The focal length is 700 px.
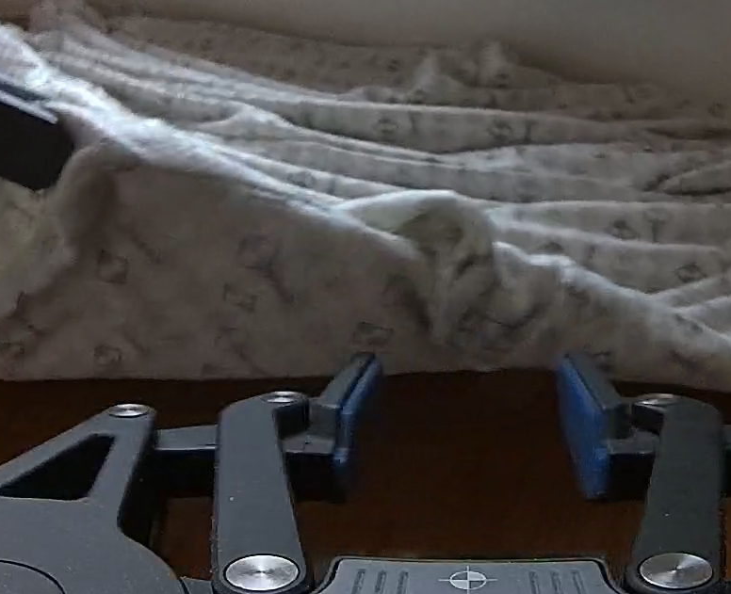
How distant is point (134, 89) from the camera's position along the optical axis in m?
0.400

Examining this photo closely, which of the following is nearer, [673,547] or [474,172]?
[673,547]

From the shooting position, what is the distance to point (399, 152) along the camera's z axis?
0.326m

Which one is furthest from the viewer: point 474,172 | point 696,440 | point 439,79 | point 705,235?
point 439,79

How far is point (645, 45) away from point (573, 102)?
69mm

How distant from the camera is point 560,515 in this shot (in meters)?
0.190

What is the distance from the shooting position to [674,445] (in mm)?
82

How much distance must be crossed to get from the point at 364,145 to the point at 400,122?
0.098 feet

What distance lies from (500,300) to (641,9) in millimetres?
280

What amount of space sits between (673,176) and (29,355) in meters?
0.280

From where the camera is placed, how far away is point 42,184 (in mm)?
163

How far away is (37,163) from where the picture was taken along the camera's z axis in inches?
6.30

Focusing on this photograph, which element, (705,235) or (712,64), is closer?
(705,235)

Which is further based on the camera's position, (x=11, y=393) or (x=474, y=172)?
(x=474, y=172)

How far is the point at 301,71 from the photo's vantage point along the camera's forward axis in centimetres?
43.8

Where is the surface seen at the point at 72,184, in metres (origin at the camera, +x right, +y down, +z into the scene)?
(-0.074, -0.026, 0.164)

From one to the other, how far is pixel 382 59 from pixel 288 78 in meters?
0.065

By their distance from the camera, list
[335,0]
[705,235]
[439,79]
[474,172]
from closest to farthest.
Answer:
[705,235], [474,172], [439,79], [335,0]

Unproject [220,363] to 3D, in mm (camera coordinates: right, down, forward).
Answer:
(-39, 19, 189)

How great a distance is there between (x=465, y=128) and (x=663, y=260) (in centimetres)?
12.7

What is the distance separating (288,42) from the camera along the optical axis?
0.474 metres

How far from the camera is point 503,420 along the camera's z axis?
0.722 feet

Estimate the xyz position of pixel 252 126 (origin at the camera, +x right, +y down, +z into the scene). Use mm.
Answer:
(-59, -85, 350)
